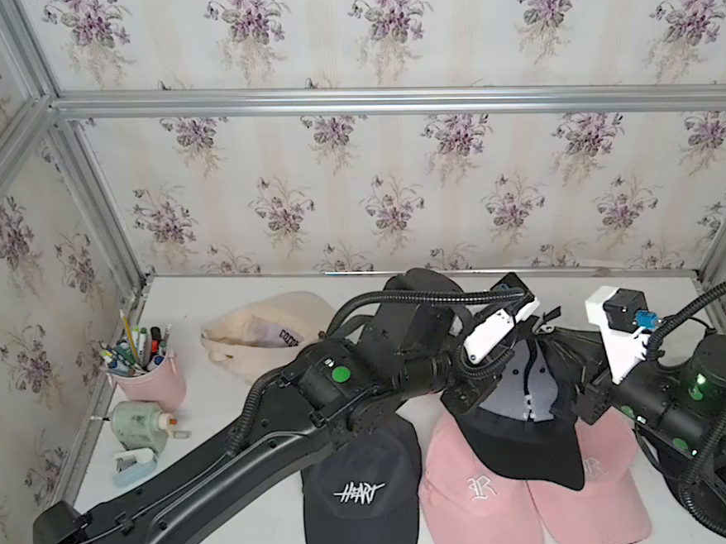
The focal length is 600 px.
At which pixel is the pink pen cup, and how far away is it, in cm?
(140, 362), 99.1 cm
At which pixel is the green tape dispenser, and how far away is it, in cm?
(138, 425), 92.5 cm
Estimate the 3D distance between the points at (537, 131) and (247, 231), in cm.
58.0
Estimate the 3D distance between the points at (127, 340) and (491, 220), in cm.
70.0
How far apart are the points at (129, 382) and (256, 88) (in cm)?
51.3
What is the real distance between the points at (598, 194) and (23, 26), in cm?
98.1
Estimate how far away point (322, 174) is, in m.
1.119
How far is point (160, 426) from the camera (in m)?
0.943
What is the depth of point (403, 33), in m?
0.930
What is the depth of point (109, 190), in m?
1.108
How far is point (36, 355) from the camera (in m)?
0.964
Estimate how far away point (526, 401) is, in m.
0.823
